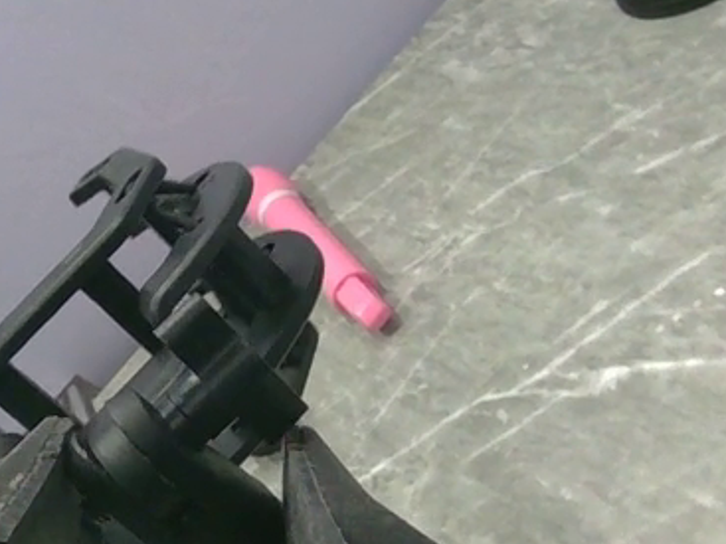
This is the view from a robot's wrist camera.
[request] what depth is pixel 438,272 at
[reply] 501 mm.
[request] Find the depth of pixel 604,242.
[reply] 440 mm.
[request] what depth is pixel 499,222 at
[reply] 493 mm.
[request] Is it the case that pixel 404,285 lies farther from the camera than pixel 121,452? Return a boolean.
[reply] True
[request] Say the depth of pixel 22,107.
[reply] 667 mm.
